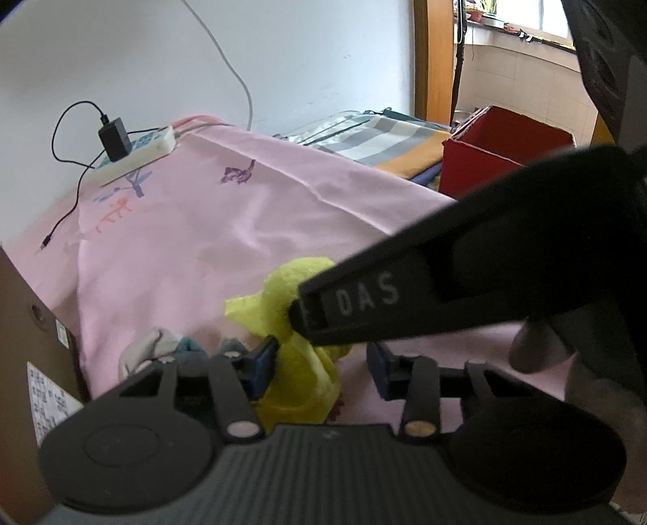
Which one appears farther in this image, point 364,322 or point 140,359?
point 140,359

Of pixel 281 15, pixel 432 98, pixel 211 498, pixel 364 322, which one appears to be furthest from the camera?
pixel 432 98

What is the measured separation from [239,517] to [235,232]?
23.9cm

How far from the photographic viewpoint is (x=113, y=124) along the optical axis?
34.8cm

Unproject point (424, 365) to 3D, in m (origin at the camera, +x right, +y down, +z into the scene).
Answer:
(0.031, 0.033, 0.095)

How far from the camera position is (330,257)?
0.221 metres

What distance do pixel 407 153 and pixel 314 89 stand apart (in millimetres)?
434

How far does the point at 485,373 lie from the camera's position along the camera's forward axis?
0.085m

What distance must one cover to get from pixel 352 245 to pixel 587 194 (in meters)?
0.203

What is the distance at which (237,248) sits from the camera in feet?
0.772

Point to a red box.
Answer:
[497,158]

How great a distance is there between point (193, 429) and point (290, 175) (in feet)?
0.933

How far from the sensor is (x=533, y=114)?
165.4 cm

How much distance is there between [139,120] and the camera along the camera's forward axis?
47.1 cm

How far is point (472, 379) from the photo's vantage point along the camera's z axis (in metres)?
0.082

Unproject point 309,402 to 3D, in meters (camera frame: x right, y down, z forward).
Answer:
(-0.011, 0.061, 0.126)

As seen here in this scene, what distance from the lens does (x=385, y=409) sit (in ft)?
0.462

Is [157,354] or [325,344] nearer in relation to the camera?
[325,344]
